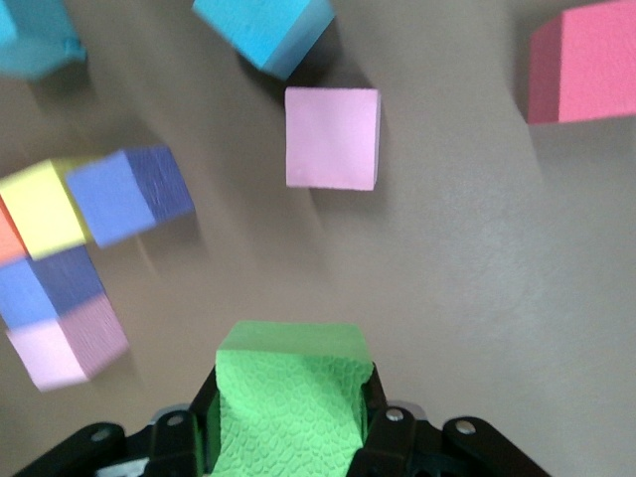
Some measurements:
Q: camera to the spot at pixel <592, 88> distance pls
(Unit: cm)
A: Approx. 21.4 centimetres
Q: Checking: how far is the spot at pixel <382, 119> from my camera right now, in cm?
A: Approx. 29.6 centimetres
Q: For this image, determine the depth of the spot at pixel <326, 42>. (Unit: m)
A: Approx. 0.289 metres
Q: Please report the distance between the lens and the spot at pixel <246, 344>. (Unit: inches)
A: Approx. 5.6 inches
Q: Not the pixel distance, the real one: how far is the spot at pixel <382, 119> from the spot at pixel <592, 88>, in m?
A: Approx. 0.134 metres
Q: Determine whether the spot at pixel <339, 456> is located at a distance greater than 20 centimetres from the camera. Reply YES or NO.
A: NO
